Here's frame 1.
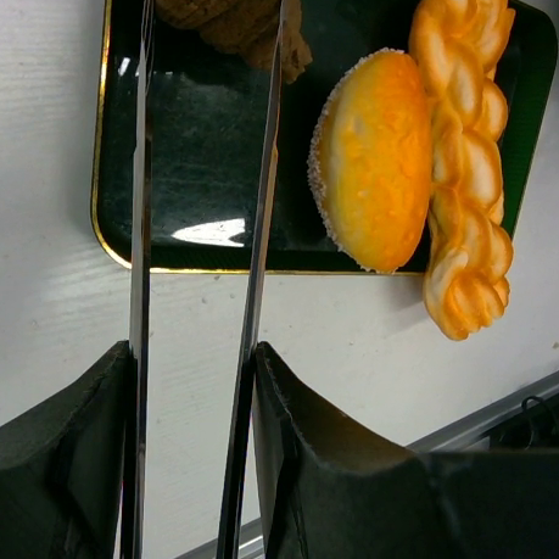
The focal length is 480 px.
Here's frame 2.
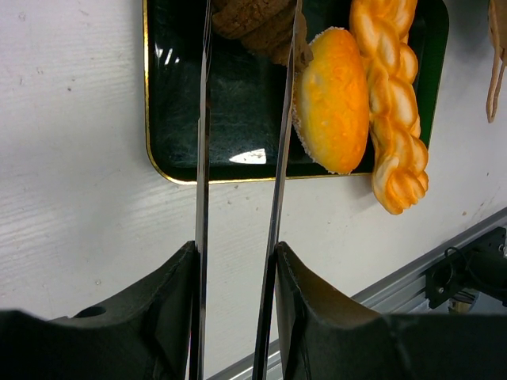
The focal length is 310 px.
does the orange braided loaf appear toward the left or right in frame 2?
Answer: right
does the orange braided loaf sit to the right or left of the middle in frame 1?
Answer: right
